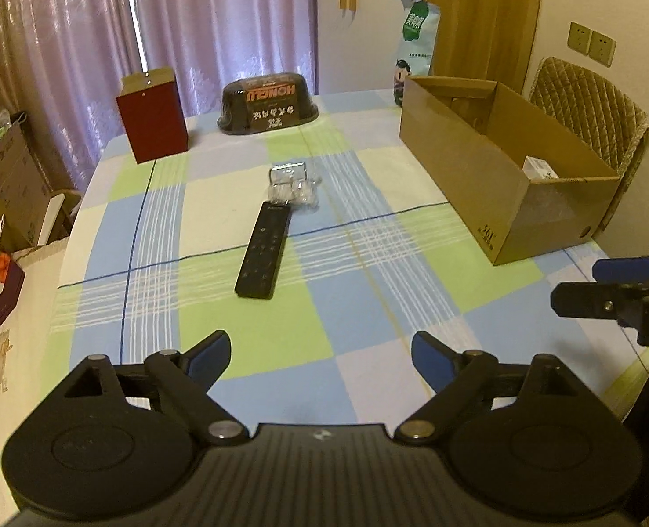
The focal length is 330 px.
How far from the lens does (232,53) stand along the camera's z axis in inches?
48.84

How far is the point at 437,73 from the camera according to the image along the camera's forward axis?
764 millimetres

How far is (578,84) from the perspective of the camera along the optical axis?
60.5cm

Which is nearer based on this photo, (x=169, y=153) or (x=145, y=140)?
(x=145, y=140)

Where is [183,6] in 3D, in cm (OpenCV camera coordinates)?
(-60.9, -110.2, 98.8)

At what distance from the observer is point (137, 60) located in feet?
3.508

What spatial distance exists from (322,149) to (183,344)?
39.6 cm

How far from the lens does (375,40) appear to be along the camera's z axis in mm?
819

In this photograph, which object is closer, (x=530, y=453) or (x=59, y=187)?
(x=530, y=453)

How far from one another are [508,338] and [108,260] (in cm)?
50.0

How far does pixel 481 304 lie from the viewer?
0.334 metres

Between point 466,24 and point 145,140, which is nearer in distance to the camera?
point 145,140

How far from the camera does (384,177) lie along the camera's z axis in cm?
49.1

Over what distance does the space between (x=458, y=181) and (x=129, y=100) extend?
53.5 cm

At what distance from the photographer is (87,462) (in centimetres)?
4.1

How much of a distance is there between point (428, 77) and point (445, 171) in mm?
198

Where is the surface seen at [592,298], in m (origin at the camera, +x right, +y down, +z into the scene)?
(0.136, 0.019, 0.125)

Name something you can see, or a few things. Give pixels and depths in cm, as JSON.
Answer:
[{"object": "snack bag", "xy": [414, 48], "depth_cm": 55.2}, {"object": "red box", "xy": [154, 116], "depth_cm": 47.5}, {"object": "table", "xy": [360, 292], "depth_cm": 35.0}, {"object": "dark lidded tub", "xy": [268, 103], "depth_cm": 56.2}]
